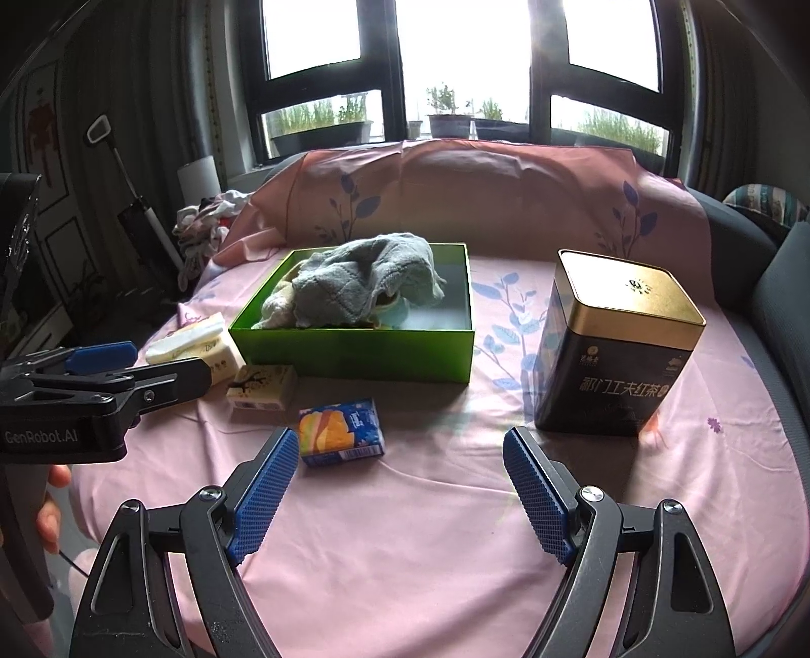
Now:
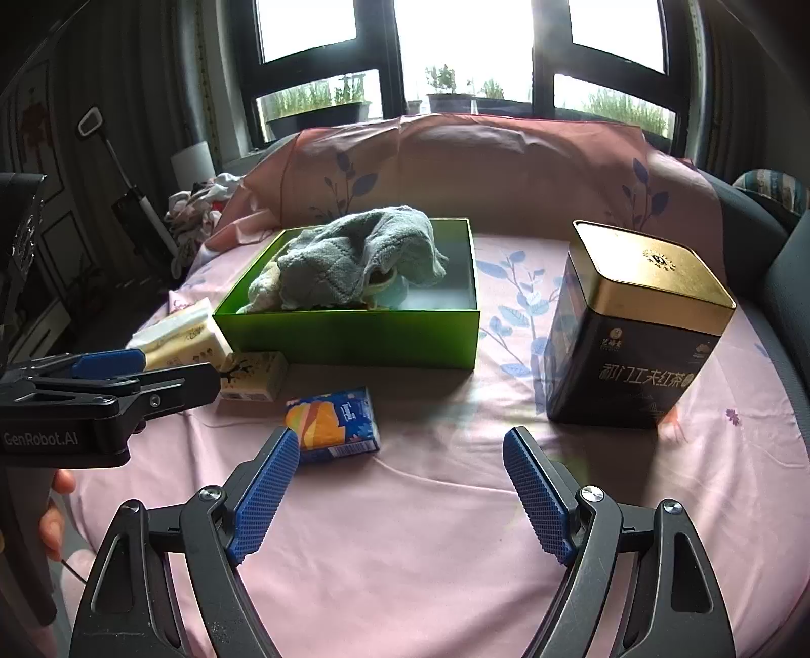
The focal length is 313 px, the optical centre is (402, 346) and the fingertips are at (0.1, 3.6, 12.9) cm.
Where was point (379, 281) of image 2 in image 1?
[385, 302]
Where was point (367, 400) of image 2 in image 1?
[374, 409]
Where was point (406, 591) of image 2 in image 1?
[409, 578]
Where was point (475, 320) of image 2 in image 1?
[470, 339]
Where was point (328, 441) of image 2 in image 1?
[339, 445]
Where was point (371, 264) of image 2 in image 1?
[379, 289]
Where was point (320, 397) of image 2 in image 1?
[331, 406]
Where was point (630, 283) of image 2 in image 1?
[603, 307]
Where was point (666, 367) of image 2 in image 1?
[642, 379]
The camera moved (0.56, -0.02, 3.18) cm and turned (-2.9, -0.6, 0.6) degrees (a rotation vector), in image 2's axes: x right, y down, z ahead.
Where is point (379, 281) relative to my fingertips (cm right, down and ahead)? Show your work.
Same point in image 1: (385, 302)
Lens distortion: small
With the camera's turn undone = (385, 302) rotated by (2.9, 0.6, -0.6) degrees = (388, 286)
Disparity in x = 388 - 379 = 9 px, too small to triangulate
Depth: about 29.0 cm
Right of the camera: about -2.1 cm
Down from the camera: about -6.2 cm
From the fingertips = (right, down, depth) - fingertips = (-2.1, -6.2, 29.0) - (0.1, 3.6, 12.9) = (-2.2, -9.8, 16.1) cm
Between the fingers? no
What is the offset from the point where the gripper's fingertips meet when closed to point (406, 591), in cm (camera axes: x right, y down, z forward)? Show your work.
Same point in image 1: (409, 578)
Lens distortion: too large to triangulate
Depth: about 15.7 cm
Right of the camera: about 0.3 cm
Down from the camera: about 15.9 cm
From the fingertips = (right, down, depth) - fingertips = (0.3, 15.9, 15.7) - (0.1, 3.6, 12.9) = (0.2, 12.3, 2.8) cm
Between the fingers? no
